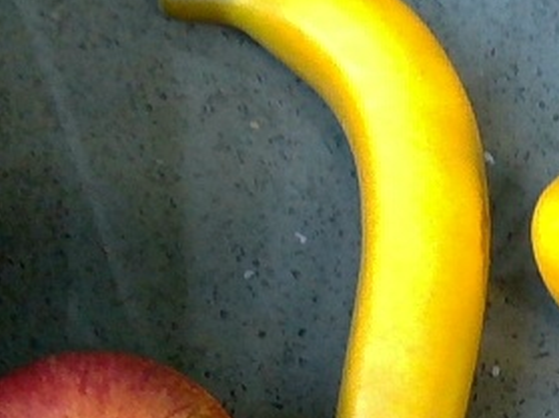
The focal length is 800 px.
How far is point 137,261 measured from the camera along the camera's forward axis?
249mm

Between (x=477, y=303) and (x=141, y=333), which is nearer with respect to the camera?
(x=477, y=303)

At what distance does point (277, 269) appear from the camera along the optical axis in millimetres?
251

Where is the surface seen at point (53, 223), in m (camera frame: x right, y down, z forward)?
(-0.066, 0.005, 0.253)

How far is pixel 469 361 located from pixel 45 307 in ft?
0.403

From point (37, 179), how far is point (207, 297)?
0.206 ft

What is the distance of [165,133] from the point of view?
268 mm

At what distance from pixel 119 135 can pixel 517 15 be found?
0.149m

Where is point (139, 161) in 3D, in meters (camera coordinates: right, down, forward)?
(-0.043, -0.014, 0.263)

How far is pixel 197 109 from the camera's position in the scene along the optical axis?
27.2 centimetres

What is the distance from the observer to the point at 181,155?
0.265 m

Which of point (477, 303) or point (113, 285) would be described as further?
point (113, 285)

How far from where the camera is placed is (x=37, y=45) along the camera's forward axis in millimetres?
278

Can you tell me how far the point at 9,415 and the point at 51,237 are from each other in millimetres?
91

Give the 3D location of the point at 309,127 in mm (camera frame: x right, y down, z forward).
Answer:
(11, -27, 272)

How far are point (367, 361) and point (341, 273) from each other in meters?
0.049

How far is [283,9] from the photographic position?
10.16 inches

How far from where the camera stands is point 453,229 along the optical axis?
8.57 inches

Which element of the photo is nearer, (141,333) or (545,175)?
(141,333)

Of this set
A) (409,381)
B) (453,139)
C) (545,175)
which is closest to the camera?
(409,381)

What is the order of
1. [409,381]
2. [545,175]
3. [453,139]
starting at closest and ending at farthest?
[409,381] < [453,139] < [545,175]

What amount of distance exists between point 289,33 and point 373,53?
0.030m

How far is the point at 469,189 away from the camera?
0.735ft
